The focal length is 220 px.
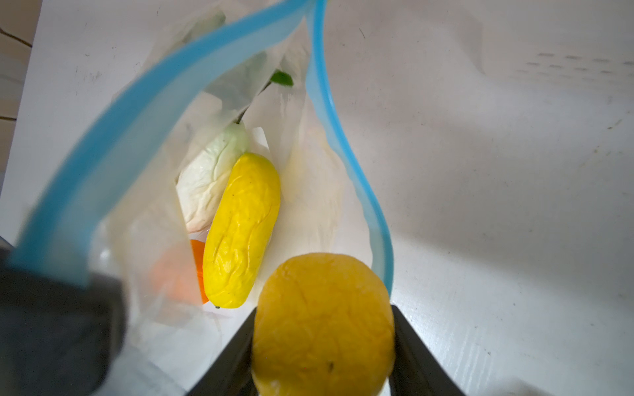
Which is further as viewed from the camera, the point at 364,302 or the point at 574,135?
the point at 574,135

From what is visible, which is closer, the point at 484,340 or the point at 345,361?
the point at 345,361

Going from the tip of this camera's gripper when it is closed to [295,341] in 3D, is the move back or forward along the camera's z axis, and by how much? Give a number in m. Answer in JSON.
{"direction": "back", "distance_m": 0.029}

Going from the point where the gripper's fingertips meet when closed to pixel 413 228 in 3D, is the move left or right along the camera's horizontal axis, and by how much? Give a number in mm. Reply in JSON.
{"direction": "right", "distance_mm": 72}

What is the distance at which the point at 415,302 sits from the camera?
17.6cm

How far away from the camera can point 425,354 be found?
68 millimetres

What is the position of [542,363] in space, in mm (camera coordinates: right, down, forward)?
(146, 108, 149)

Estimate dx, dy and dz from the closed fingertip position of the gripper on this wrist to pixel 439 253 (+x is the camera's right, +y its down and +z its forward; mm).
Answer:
(89, -6, 77)

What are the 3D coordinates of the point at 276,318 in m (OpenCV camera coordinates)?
(-0.015, 0.037, 0.070)

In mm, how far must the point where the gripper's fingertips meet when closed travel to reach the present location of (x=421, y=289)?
113

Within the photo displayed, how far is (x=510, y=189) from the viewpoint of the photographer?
0.159 m

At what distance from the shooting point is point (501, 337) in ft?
0.514

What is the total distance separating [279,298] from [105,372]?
0.135ft

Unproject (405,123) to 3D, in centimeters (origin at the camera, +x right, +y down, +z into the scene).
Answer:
(6.7, -5.3, 18.4)

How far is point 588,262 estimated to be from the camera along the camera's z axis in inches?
5.68

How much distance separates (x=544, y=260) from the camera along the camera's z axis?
15.1 centimetres

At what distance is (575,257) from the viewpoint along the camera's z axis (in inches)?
5.76

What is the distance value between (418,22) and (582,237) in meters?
0.189

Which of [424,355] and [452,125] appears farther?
[452,125]

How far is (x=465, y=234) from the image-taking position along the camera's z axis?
0.547 feet

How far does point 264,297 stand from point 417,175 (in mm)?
148

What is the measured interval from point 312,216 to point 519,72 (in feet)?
0.620

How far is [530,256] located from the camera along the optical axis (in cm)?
15.4

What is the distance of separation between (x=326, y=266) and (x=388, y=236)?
0.388ft

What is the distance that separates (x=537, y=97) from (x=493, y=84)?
2.9 centimetres
